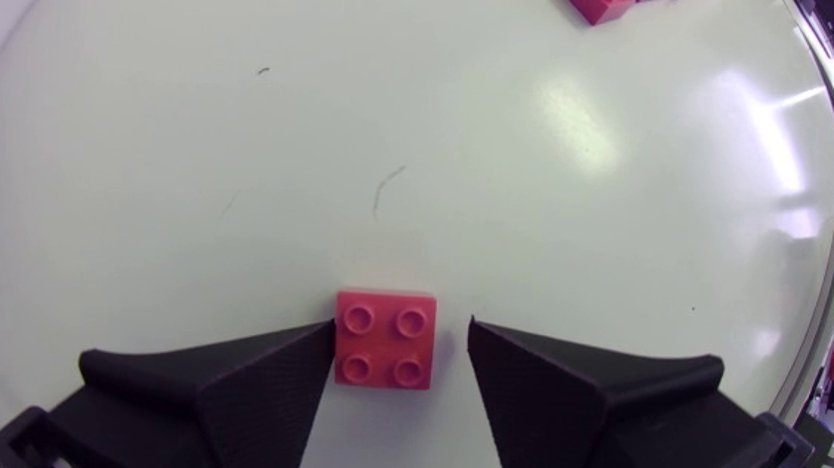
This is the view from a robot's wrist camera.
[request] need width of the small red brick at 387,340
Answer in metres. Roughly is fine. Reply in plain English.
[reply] The estimated width of the small red brick at 387,340 is 0.03 metres.
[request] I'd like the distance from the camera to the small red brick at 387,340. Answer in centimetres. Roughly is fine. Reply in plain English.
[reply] From where the picture was taken, the small red brick at 387,340 is about 11 centimetres away.
